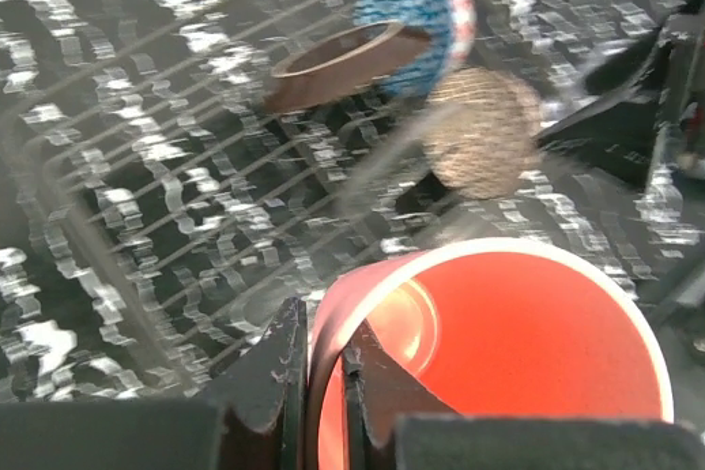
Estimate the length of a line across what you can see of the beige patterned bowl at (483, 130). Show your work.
Real size ≈ 11.7 cm
Opposite edges: (471, 198), (492, 71)
Apparent size = sqrt((492 - 471)^2 + (198 - 71)^2) = 129 px
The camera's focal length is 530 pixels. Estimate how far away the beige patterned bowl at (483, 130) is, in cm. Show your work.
Depth = focal length * real size / apparent size = 530 * 11.7 / 129 = 48.1 cm
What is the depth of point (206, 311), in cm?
46.0
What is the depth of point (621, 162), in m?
0.313
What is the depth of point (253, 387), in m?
0.085
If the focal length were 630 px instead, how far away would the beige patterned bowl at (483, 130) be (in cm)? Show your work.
Depth = focal length * real size / apparent size = 630 * 11.7 / 129 = 57.1 cm
